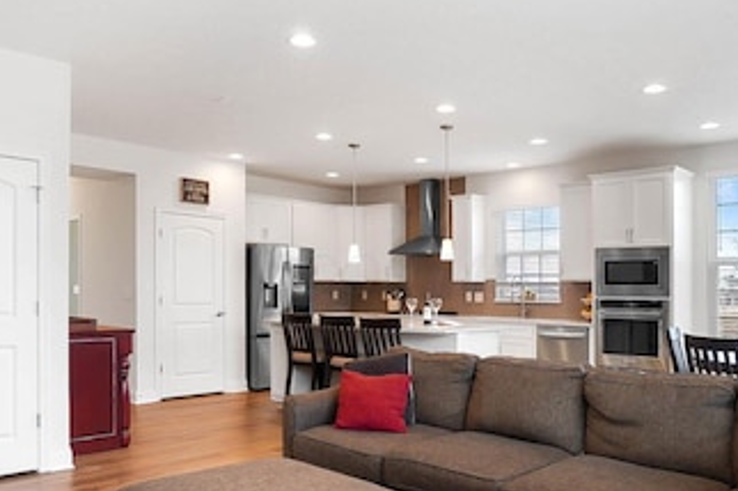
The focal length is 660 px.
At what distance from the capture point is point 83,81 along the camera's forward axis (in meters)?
4.89

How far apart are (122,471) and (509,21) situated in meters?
3.67

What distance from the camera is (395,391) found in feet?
11.6

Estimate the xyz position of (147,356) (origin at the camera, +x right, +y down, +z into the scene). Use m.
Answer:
(-2.26, 1.16, 6.93)

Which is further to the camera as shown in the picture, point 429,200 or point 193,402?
point 429,200

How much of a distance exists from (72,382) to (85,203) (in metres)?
3.33

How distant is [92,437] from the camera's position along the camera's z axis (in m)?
4.92

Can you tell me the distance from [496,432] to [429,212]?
5413mm

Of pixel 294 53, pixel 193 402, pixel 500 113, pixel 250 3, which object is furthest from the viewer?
pixel 193 402

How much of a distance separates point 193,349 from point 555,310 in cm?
414

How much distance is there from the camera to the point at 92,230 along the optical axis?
7.60 m

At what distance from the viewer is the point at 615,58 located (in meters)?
4.14

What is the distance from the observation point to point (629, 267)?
652 cm

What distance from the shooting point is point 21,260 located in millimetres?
4404

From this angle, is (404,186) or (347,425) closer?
(347,425)

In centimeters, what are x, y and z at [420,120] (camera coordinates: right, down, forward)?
(46, -106, 571)

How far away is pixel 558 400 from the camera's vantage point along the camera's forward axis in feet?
10.1

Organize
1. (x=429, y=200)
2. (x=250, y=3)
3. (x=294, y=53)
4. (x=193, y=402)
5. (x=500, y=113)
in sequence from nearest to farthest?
(x=250, y=3) < (x=294, y=53) < (x=500, y=113) < (x=193, y=402) < (x=429, y=200)

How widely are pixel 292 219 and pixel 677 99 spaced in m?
4.92

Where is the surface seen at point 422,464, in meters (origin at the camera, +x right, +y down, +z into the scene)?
(0.24, 0.97, 2.89)

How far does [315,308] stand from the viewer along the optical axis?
9171 mm

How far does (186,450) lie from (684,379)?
3.54m

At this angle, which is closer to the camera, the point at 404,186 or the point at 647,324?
the point at 647,324
